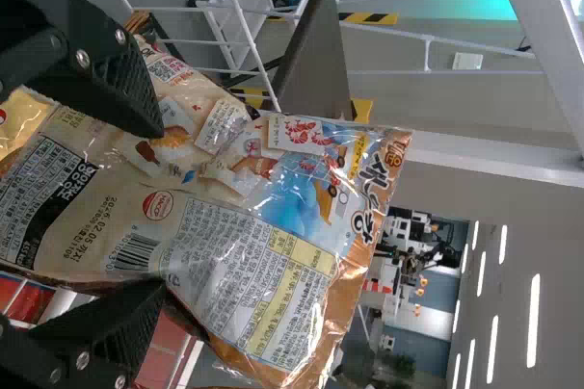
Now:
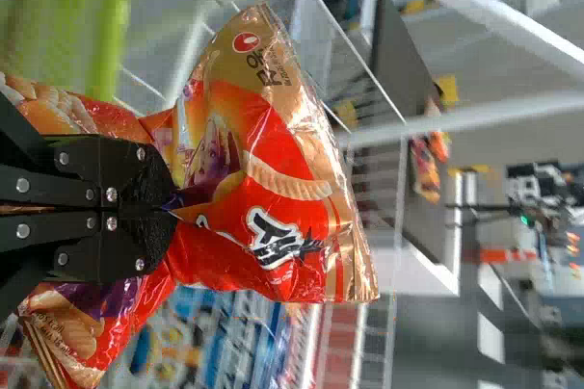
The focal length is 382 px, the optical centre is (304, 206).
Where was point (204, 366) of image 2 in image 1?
out of view
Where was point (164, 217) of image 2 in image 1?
moved
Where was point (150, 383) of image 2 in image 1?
out of view
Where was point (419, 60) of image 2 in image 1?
[341, 68]
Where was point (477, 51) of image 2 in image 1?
[398, 83]
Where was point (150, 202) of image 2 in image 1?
moved
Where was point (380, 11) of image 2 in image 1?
out of view
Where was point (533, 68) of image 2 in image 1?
[441, 119]
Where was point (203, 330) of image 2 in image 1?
out of view
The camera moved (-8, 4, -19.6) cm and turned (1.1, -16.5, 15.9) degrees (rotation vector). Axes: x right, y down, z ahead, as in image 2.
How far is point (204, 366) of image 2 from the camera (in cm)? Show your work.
Match in image 1: out of view, so can't triangulate
Depth ≈ 41.4 cm
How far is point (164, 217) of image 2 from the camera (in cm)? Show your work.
Match in image 1: it moved, so can't triangulate
Depth ≈ 15.4 cm
